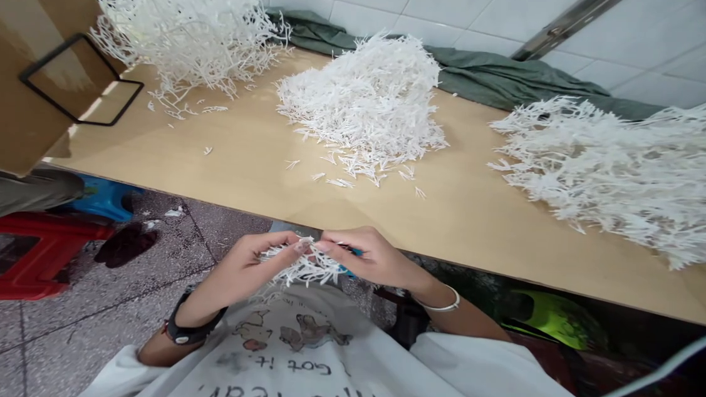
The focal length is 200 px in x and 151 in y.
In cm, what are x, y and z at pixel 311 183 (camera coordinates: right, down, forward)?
(-6.4, -3.0, 30.6)

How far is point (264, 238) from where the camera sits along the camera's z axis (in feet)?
0.548

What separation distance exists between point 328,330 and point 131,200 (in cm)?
124.1

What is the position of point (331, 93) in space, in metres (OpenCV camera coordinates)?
(-0.036, -0.225, 0.326)

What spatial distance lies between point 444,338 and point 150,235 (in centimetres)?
110.5

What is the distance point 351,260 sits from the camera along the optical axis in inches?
7.65

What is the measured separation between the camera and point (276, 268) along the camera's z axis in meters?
0.156

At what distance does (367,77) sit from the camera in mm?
321

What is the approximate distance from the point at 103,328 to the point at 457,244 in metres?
1.241

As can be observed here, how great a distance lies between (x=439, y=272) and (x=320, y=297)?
1.058m

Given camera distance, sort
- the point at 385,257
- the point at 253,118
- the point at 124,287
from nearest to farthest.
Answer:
the point at 385,257
the point at 253,118
the point at 124,287

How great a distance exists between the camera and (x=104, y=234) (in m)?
0.582

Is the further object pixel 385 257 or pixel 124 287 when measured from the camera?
pixel 124 287

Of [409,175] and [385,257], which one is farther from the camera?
[409,175]

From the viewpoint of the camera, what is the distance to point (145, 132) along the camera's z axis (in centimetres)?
22.3

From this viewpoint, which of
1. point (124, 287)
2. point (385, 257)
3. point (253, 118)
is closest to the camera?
point (385, 257)

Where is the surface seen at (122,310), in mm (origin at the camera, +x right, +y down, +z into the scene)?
(-901, 607, 540)

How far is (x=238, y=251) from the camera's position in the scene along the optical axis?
15.5 centimetres

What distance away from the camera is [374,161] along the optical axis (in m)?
0.373

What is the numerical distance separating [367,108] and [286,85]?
7.80 inches

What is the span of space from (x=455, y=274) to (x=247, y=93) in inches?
58.24

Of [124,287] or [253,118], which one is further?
[124,287]

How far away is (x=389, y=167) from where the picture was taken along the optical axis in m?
0.381
